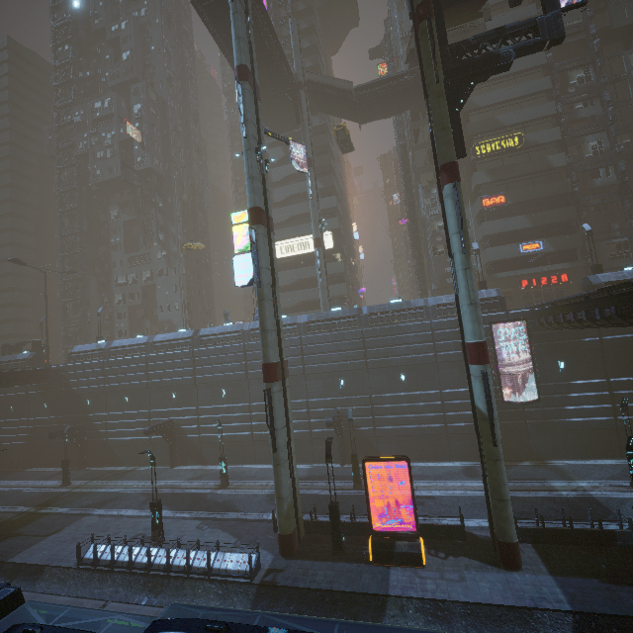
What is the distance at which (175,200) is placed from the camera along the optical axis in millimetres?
53375

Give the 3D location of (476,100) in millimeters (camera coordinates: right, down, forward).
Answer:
(18610, -25179, 36875)

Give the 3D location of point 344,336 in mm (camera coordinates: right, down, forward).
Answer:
(2618, 1883, 29391)

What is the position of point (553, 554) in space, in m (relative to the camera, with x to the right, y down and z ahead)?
(11.07, 11.12, 14.80)

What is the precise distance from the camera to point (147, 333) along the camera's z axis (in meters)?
54.2

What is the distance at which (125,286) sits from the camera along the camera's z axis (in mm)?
54062

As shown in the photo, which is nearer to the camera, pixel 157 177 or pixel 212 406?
pixel 212 406

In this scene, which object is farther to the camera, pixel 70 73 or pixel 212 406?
pixel 70 73

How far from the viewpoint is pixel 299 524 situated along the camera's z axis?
1756 cm

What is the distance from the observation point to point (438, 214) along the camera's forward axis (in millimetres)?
38375

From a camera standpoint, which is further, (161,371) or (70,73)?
(70,73)

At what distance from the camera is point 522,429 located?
25.2 meters

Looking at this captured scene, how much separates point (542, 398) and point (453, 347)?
24.7ft

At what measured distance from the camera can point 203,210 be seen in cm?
6091

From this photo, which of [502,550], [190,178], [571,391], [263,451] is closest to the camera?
[502,550]

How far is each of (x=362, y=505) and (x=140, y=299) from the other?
4814 centimetres

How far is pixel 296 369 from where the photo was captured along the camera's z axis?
30.4 m

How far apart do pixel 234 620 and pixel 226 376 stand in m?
20.8

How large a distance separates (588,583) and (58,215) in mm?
80905

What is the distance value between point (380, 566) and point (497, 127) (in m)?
43.3

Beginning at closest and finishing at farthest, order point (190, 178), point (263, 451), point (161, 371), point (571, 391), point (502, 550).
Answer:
point (502, 550), point (571, 391), point (263, 451), point (161, 371), point (190, 178)

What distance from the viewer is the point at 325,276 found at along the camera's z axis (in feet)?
111

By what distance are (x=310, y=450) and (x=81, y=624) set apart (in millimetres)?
22126
